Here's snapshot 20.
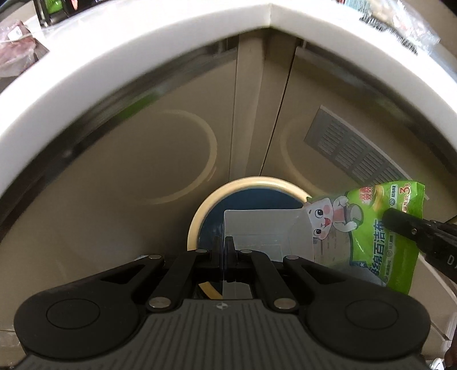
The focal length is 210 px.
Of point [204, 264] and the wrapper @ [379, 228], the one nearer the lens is point [204, 264].
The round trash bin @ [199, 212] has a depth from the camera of 0.414 metres.
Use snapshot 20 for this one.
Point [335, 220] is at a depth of 0.182 metres.
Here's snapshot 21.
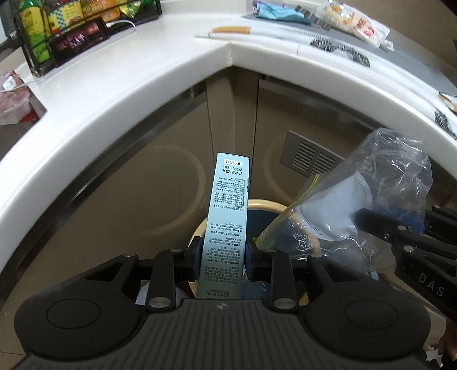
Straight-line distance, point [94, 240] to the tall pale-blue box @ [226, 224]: 0.197 metres.
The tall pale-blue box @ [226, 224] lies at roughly 0.148 metres from the camera.
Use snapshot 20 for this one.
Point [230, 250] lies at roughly 0.120 metres from the camera.
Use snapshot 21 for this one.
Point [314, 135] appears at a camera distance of 0.305 metres.
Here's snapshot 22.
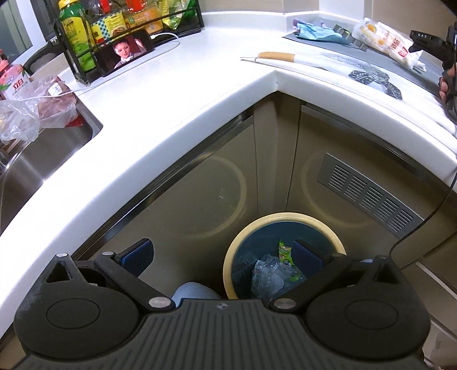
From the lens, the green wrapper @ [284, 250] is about 0.589 metres away.
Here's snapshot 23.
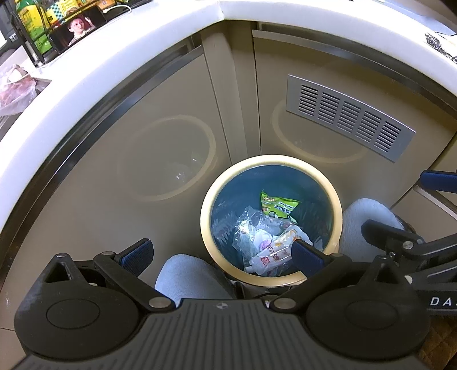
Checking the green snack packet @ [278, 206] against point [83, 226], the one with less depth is point [83, 226].
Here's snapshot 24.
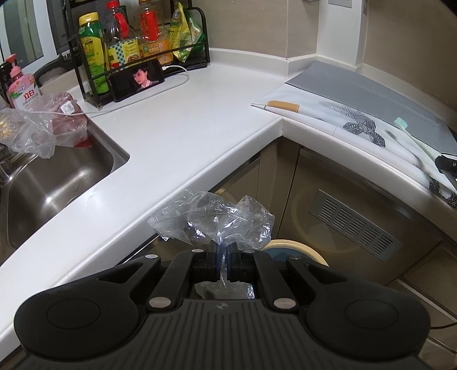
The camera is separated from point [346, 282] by 0.064 metres.
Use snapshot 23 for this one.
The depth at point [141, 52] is 0.192 metres.
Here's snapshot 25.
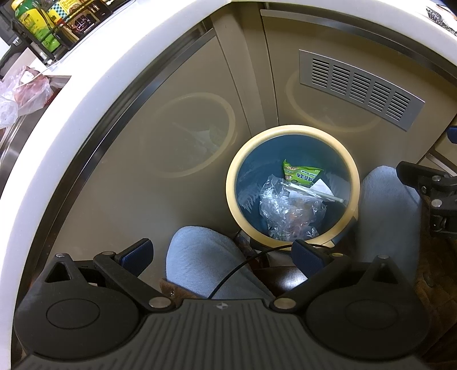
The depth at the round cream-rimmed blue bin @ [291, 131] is 0.454 metres.
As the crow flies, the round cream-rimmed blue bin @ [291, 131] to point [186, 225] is 0.326 metres.
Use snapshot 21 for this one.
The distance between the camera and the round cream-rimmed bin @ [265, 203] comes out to 0.490 metres.
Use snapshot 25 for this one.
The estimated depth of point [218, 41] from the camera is 0.294 metres.
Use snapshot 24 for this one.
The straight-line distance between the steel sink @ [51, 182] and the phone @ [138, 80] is 0.402 metres.
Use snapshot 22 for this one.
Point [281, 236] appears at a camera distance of 0.566 metres.
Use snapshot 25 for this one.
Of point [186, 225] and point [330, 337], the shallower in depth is point [330, 337].
